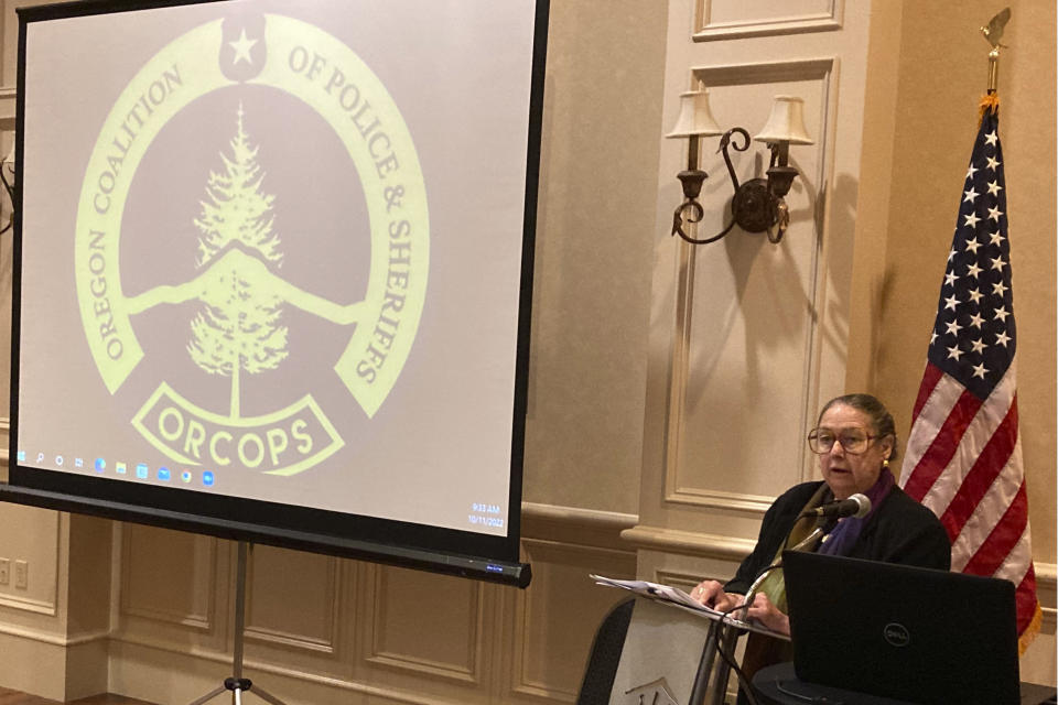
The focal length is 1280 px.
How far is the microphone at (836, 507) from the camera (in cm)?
242.6
